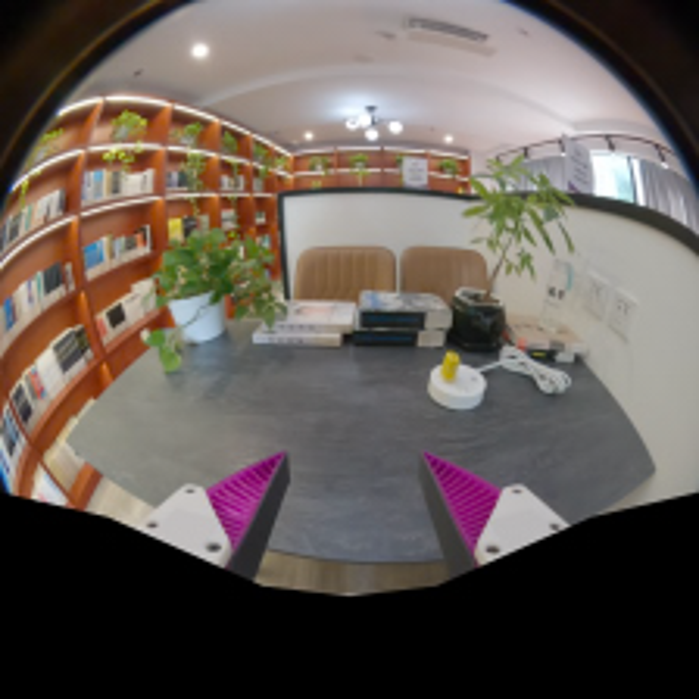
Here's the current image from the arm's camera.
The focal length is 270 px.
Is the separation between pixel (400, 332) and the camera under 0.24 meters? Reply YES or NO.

NO.

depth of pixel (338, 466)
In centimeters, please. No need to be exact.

Roughly 33 centimeters.

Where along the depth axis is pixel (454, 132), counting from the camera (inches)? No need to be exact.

Roughly 109 inches.

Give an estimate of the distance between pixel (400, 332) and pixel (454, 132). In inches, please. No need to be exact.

Roughly 158 inches.

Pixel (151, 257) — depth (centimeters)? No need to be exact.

Roughly 161 centimeters.

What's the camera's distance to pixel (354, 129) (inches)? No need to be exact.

Roughly 121 inches.

